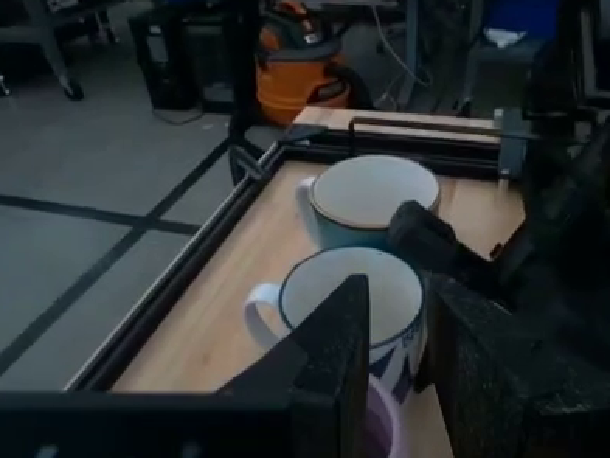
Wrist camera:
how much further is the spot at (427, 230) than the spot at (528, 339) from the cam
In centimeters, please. 19
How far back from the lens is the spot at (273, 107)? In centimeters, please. 276
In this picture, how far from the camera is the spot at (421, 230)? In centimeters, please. 27
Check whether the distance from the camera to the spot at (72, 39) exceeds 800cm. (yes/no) no
